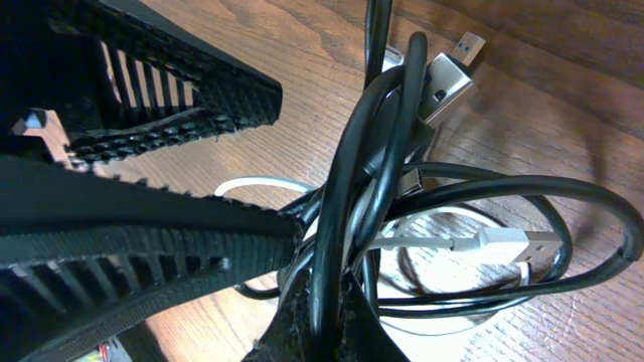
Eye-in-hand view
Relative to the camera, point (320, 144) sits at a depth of 20.7 centimetres.
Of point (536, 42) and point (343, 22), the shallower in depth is point (536, 42).
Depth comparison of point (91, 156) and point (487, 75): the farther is point (487, 75).
